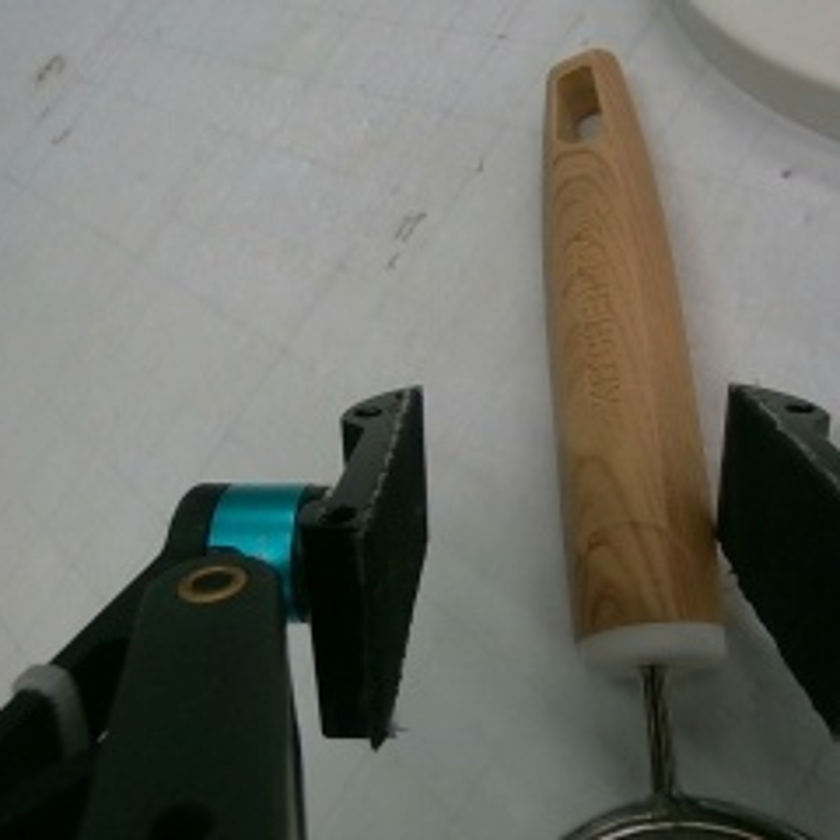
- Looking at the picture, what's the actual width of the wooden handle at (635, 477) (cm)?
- Somewhere near 2.3 cm.
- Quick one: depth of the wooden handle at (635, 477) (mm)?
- Around 111 mm.
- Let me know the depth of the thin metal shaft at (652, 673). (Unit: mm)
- 105 mm from the camera.
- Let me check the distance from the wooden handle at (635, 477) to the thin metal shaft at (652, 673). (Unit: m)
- approx 0.027 m
